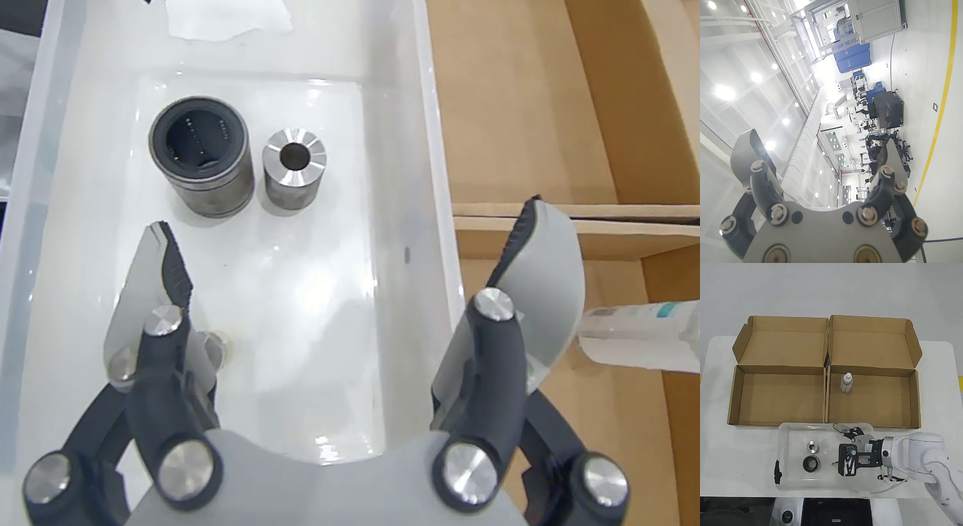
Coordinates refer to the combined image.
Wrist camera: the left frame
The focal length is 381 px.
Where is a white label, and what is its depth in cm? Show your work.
Position in the image: (224, 6)
Edges: (166, 4), (285, 4)
Apparent size = 285 - 166 = 119 px
Actual size ≈ 7.3 cm
Depth = focal length * actual size / apparent size = 381 * 7.3 / 119 = 23.4 cm
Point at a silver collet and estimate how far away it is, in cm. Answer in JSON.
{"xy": [293, 170], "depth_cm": 24.4}
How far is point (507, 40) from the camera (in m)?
0.346
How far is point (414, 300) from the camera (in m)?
0.210
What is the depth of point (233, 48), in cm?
26.7
